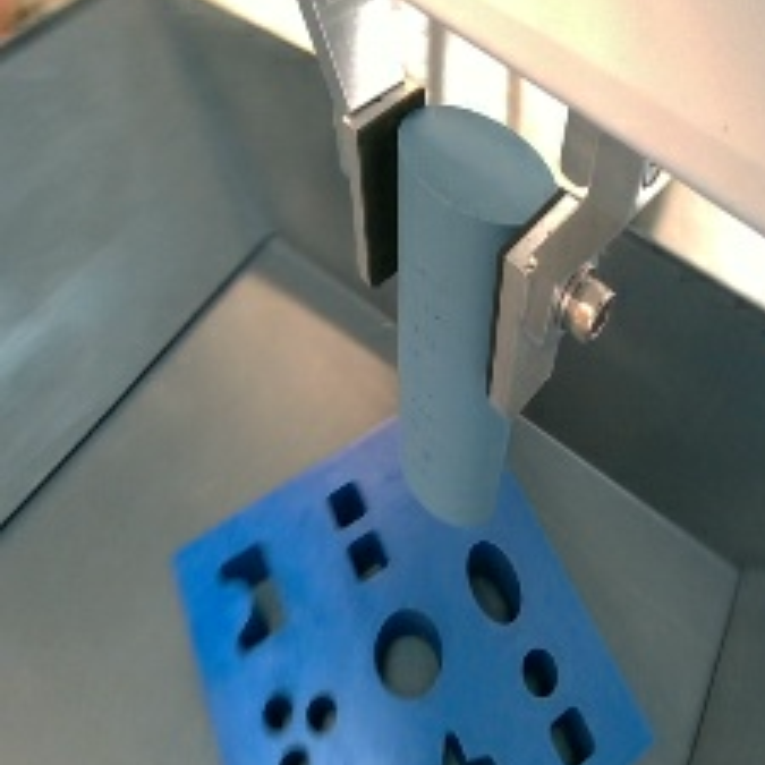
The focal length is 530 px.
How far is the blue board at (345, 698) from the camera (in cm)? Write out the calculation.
Real size ≈ 22.8 cm
Opposite edges: (224, 762), (567, 582)
Size in pixels = √((567 - 224)² + (762 - 582)²) = 387 px
Distance = focal length · real size / size in pixels = 530 · 22.8 / 387 = 31.2 cm
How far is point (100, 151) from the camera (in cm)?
46.0
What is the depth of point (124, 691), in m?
0.369
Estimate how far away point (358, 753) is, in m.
0.310
